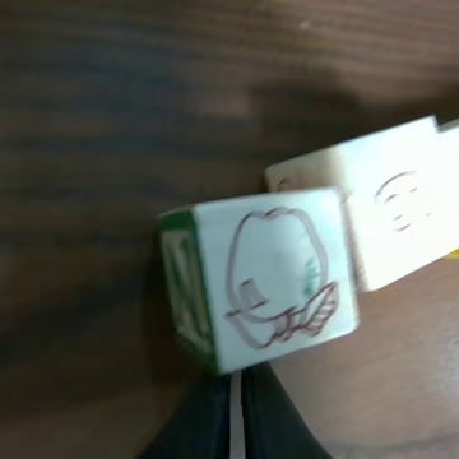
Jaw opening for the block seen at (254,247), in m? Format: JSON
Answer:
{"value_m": 0.038}
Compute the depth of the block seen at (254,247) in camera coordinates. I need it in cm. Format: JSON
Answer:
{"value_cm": 7.4}
